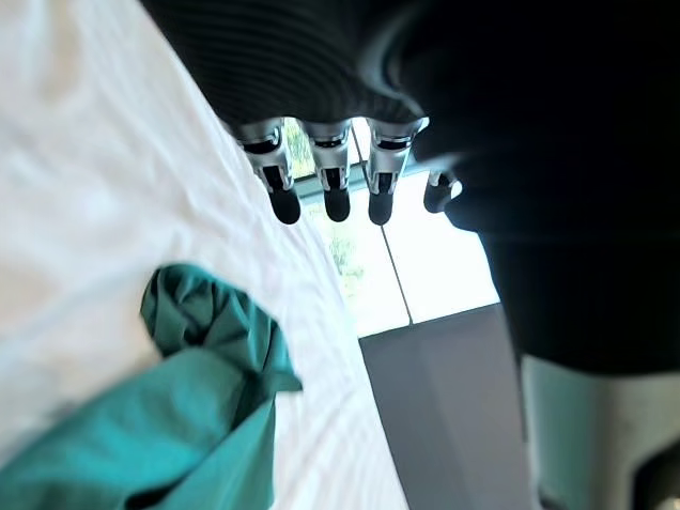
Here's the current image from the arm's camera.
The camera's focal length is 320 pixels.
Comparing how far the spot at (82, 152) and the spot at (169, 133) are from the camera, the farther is the spot at (169, 133).
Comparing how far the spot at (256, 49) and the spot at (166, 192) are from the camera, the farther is the spot at (166, 192).
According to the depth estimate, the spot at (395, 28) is two inches from the camera.
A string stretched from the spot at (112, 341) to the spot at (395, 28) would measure nine inches.
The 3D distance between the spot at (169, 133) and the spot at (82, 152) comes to five inches.
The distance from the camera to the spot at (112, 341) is eight inches.
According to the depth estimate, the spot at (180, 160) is fourteen inches from the camera.
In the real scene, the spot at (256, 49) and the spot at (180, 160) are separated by thirteen inches, point to point.
